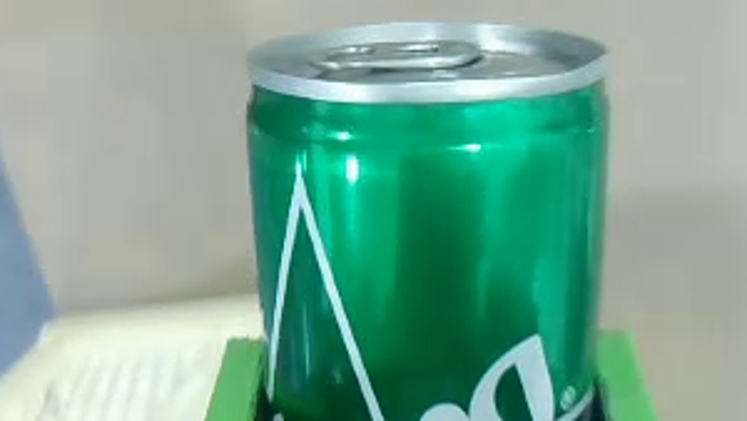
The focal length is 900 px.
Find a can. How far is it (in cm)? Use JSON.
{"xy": [429, 158], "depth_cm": 10.6}
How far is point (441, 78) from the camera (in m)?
0.108
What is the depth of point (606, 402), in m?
0.123
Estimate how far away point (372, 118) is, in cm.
10.7
